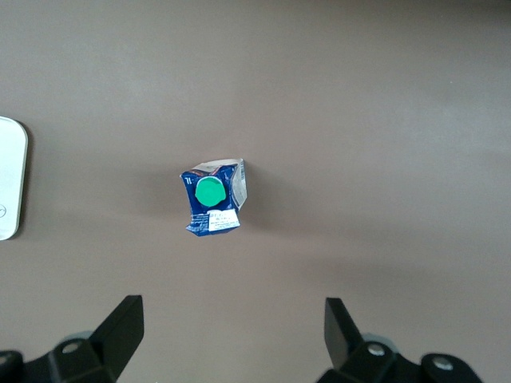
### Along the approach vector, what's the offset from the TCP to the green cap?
19.2 cm.

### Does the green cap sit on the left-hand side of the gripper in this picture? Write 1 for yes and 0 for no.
1

